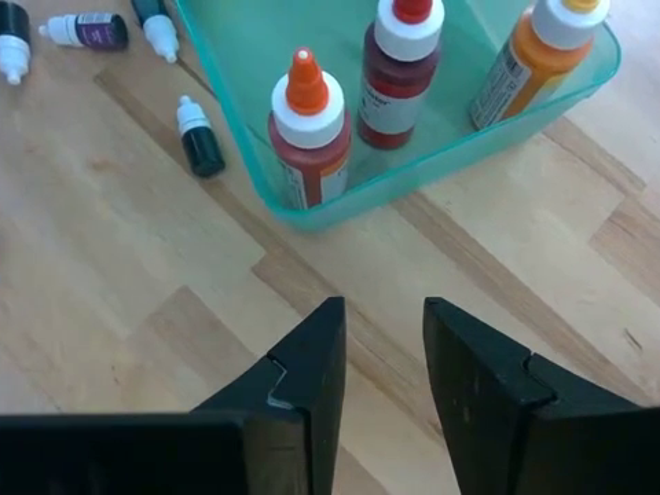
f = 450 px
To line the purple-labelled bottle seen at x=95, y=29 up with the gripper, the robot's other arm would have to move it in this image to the right.
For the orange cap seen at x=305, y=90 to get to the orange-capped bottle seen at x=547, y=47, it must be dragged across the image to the right.
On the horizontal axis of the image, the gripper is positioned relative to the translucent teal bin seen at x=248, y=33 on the right.
